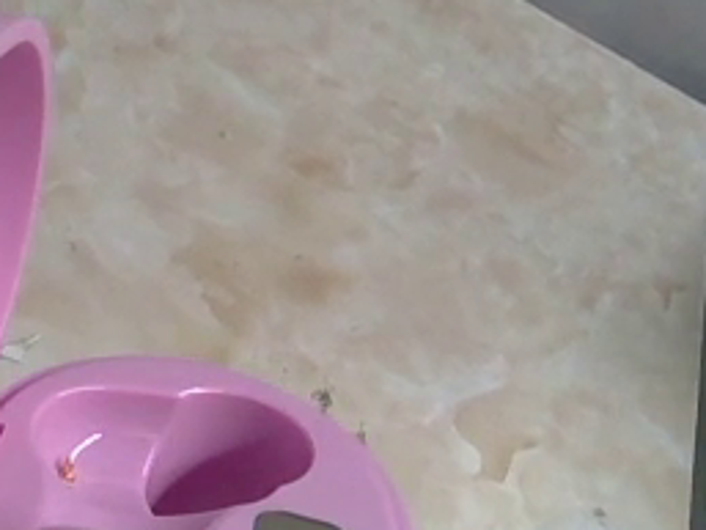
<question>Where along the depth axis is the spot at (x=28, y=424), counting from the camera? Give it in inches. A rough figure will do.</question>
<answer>4 in</answer>
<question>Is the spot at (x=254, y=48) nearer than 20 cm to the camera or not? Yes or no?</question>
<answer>No</answer>
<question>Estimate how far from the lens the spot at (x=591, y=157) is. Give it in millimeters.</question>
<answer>556 mm</answer>
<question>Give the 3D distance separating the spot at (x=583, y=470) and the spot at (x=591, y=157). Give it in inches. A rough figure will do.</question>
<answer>8 in</answer>
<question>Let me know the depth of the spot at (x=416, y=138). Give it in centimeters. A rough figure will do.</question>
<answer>49 cm</answer>
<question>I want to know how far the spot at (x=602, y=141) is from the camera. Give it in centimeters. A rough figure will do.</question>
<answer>57 cm</answer>
